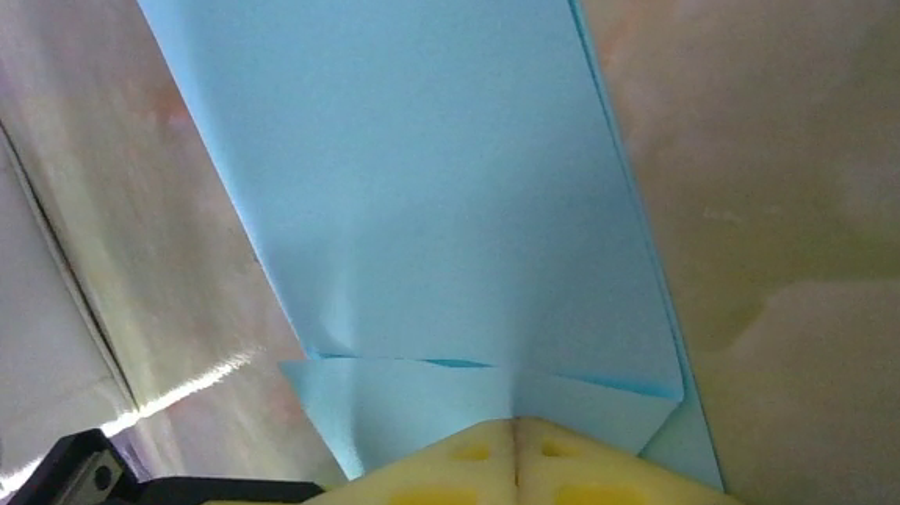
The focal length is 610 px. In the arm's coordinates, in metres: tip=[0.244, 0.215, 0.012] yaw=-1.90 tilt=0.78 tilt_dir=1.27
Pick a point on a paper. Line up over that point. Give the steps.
Paper: pixel (356, 5)
Spot straight below the gripper: (526, 440)
Offset right in the image ≈ -0.029 m
Offset up in the image ≈ 0.063 m
Image right, in the arm's axes = (cos(yaw), sin(yaw)) = (cos(-1.90), sin(-1.90)) = (-0.323, -0.946)
Image up, in the arm's axes = (-sin(yaw), cos(yaw)) = (0.946, -0.323)
Move = offset right × image right + offset up × image up = -0.029 × (-0.323, -0.946) + 0.063 × (0.946, -0.323) = (0.069, 0.007) m
Goal = tip + move = (0.244, 0.215) + (0.069, 0.007) = (0.313, 0.222) m
Length of the move = √(0.069² + 0.007²) = 0.069 m
Lined up already (within 0.02 m)? 0.069 ≥ 0.02, so no
